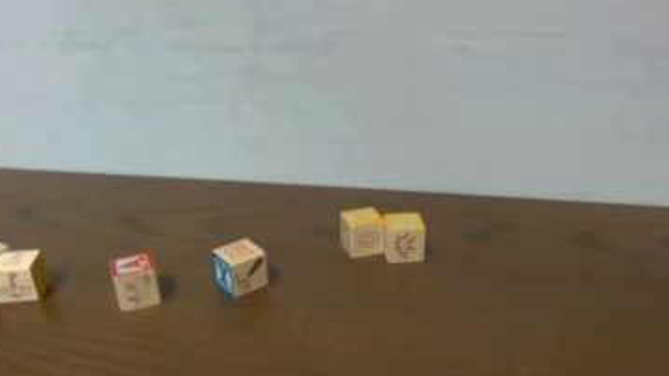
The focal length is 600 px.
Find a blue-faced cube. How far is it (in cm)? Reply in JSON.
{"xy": [241, 262], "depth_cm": 43.1}
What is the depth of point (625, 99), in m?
0.511
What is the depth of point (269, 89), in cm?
57.7
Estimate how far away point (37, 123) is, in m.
0.656
